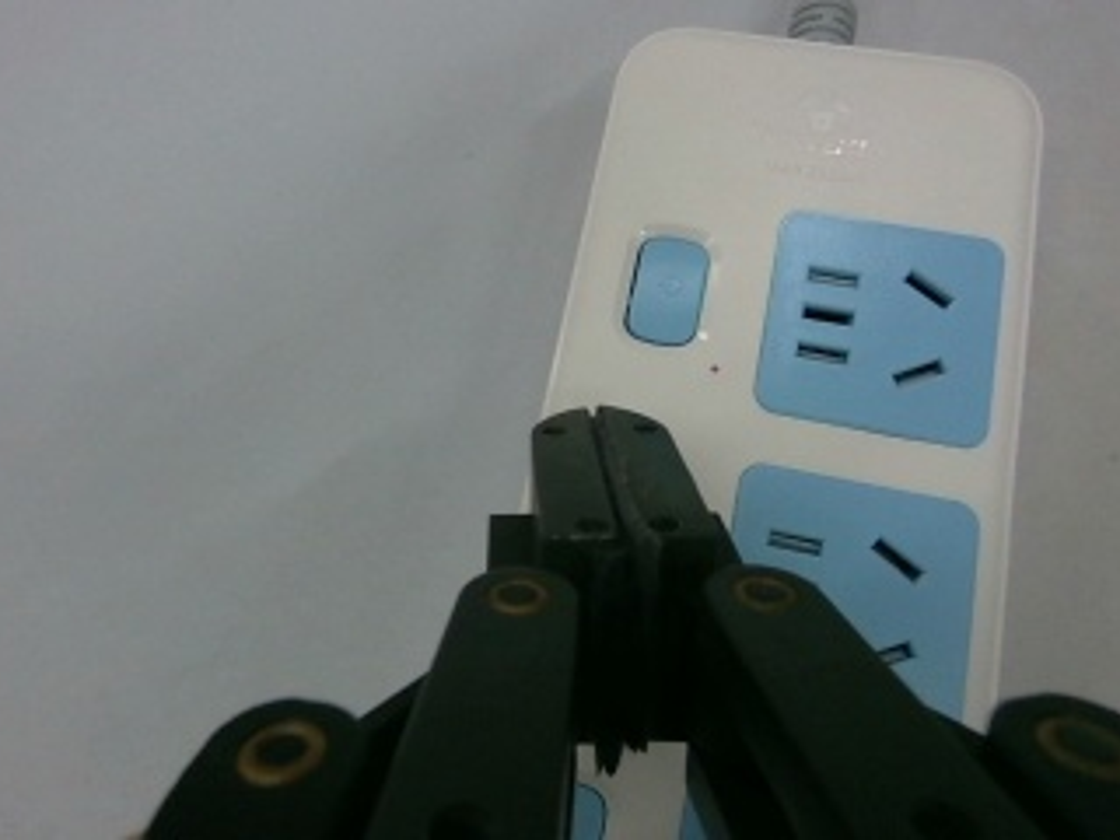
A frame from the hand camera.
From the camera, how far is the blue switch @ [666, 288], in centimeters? 12.2 cm
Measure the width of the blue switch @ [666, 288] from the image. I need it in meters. 0.012 m
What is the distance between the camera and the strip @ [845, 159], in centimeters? 12.4 cm
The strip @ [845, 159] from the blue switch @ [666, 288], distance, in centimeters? 3.7 cm
